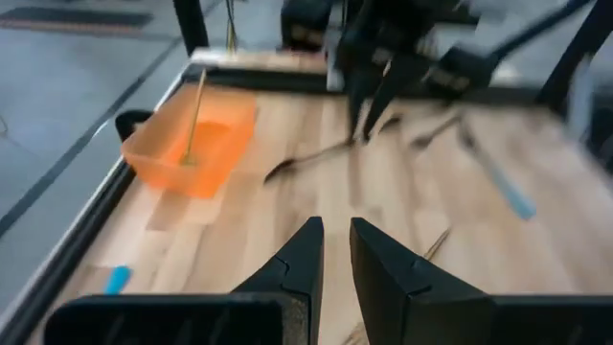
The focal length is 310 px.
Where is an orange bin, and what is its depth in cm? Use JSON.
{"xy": [154, 149], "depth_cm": 45.3}
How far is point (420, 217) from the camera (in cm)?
42.1
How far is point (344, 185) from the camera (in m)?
0.457
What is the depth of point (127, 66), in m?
2.403
